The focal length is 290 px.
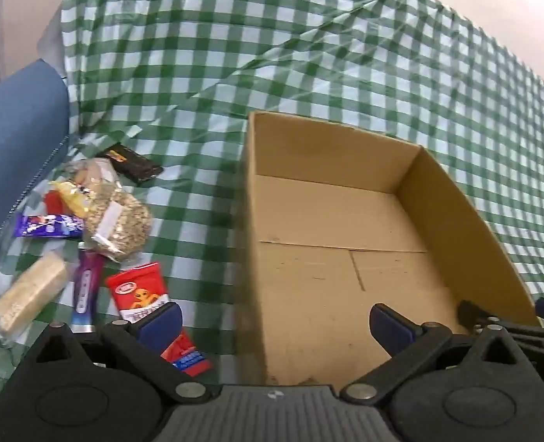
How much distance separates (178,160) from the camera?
17.95 inches

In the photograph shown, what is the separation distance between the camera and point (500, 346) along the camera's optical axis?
0.067 m

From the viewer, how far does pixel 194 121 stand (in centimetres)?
48.0

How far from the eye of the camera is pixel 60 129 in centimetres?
38.4

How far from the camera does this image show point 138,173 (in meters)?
0.407

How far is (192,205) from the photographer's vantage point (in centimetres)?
39.8

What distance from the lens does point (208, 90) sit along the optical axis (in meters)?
0.472

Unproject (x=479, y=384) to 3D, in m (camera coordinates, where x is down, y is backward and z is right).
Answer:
(0.040, -0.049, 0.051)

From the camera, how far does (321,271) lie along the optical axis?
0.324 metres

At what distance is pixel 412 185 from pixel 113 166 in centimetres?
48.4

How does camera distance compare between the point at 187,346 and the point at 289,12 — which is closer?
the point at 187,346

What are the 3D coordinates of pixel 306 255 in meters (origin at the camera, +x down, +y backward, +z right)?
(0.040, -0.336, 0.040)

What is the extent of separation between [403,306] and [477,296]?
10.1 centimetres

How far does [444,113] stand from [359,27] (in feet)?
0.907

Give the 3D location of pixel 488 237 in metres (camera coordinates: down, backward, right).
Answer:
(0.016, -0.279, 0.261)

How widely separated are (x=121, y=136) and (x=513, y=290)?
633 millimetres

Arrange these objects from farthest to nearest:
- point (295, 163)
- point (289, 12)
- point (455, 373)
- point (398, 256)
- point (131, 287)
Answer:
1. point (289, 12)
2. point (295, 163)
3. point (398, 256)
4. point (131, 287)
5. point (455, 373)

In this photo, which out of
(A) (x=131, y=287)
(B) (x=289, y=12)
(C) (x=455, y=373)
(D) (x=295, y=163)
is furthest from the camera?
(B) (x=289, y=12)

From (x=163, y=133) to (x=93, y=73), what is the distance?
189mm

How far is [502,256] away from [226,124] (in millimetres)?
470

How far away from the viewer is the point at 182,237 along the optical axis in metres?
0.356

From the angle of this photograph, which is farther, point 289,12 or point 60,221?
point 289,12

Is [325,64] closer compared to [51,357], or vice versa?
[51,357]
